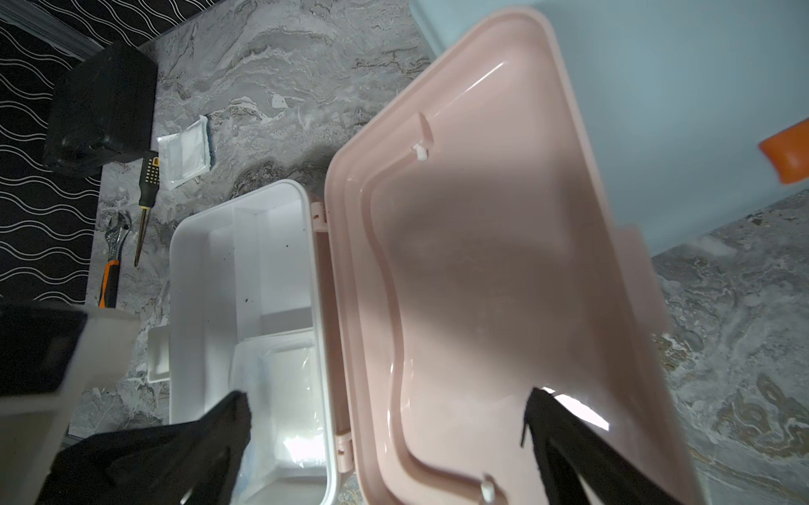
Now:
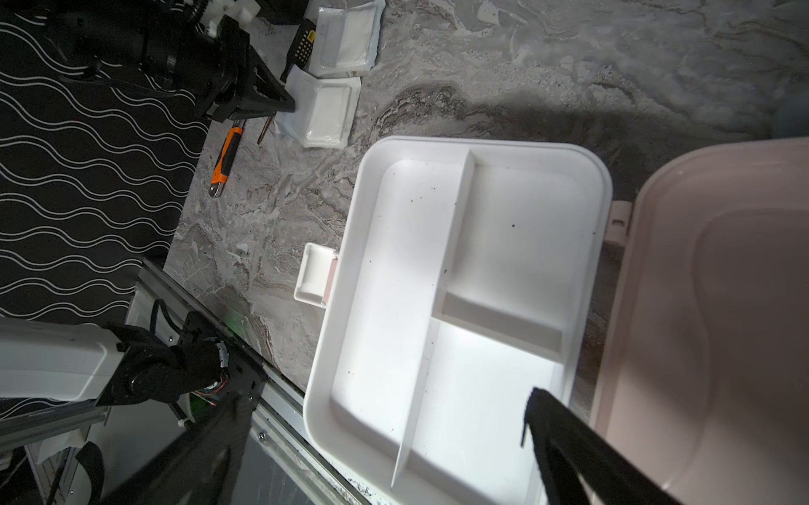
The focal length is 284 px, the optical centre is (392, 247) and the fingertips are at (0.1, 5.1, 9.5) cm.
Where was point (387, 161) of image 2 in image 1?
[197, 237]
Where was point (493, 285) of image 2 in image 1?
[282, 294]
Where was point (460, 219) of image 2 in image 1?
[253, 257]
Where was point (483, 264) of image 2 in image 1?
[273, 283]
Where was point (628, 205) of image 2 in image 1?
[318, 203]
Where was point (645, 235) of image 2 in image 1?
[337, 217]
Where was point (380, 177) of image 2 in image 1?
[200, 250]
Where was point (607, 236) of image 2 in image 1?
[314, 228]
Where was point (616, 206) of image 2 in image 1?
[313, 207]
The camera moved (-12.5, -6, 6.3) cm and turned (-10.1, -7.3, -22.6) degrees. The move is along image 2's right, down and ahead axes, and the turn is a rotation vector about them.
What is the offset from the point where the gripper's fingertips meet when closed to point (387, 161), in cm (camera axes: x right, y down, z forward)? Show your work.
In image 1: (197, 237)
Lens distortion: small
With the camera's turn undone = (197, 237) rotated by (10.1, 7.3, 22.6) degrees = (266, 124)
Disparity in x = 266 - 387 = -121 px
Pixels from centre = 266 - 392 = -126 px
Depth = (focal length * move right - pixels from centre * move ahead) / disparity = (284 * (-12.5) - (-126) * 6.3) / (-121) = (-3550 - (-793.8)) / (-121) = -2756.2 / (-121) = 22.8 cm
Right of the camera ≈ -0.4 cm
Down from the camera ≈ -6.4 cm
From the fingertips = (right, down, depth) - fingertips = (-0.4, -6.4, 22.8) - (0.1, 5.1, 9.5) = (-0.5, -11.5, 13.3) cm
Is that point where the fingertips would close? no
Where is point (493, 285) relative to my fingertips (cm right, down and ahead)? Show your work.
In image 1: (282, 294)
Lens distortion: small
With the camera's turn undone = (282, 294) rotated by (10.1, 7.3, 22.6) degrees = (322, 207)
Disparity in x = 322 - 493 = -171 px
Pixels from centre = 322 - 392 = -70 px
Depth = (focal length * move right - pixels from centre * move ahead) / disparity = (284 * (-12.5) - (-70) * 6.3) / (-171) = (-3550 - (-441)) / (-171) = -3109 / (-171) = 18.2 cm
Right of the camera = (x - centre x) * depth / focal length = (493 - 392) * 18.2 / 284 = 6.5 cm
Down from the camera = (y - centre y) * depth / focal length = (285 - 247) * 18.2 / 284 = 2.4 cm
From the fingertips = (right, down, depth) - fingertips = (6.5, 2.4, 18.2) - (0.1, 5.1, 9.5) = (6.4, -2.7, 8.7) cm
Is that point where the fingertips would close? no
